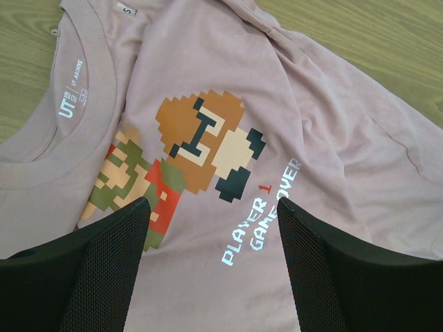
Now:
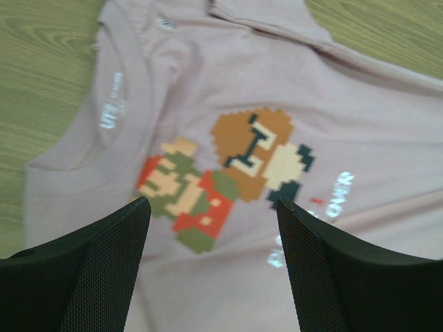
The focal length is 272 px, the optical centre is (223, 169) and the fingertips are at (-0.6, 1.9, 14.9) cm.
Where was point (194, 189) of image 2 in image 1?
[142, 182]
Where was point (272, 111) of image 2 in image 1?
[219, 94]
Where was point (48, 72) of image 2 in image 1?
[31, 60]
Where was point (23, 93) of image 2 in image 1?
[5, 83]
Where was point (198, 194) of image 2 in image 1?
[146, 187]
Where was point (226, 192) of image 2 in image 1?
[174, 184]
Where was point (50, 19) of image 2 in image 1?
[30, 4]
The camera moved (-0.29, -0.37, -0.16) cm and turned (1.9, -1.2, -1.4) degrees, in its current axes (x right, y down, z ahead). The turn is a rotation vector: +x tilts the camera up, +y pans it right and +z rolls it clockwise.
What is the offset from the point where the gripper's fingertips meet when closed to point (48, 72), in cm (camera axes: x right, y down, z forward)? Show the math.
Same point in image 1: (31, 60)
Lens distortion: small
Without the rotation = (31, 60) rotated by (-1.9, 1.2, 1.4) degrees = (44, 67)
Parallax in y = 67 - 72 = -5 px, too small to triangulate
Estimated depth: about 24.2 cm
Right of the camera: about -15.8 cm
Down from the camera: about -8.8 cm
From the fingertips = (right, down, depth) - fingertips = (-15.8, -8.8, 24.2) - (-0.6, 1.9, 14.9) = (-15.2, -10.7, 9.3) cm
Between the fingers? no
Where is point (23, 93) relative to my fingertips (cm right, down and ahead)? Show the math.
Same point in image 1: (5, 83)
Lens distortion: small
Without the rotation = (5, 83) rotated by (-1.9, 1.2, 1.4) degrees = (18, 89)
Parallax in x = 18 - 23 = -5 px, too small to triangulate
Estimated depth: about 23.4 cm
Right of the camera: about -17.5 cm
Down from the camera: about -6.6 cm
From the fingertips = (right, down, depth) - fingertips = (-17.5, -6.6, 23.4) - (-0.6, 1.9, 14.9) = (-16.9, -8.5, 8.5) cm
Between the fingers? no
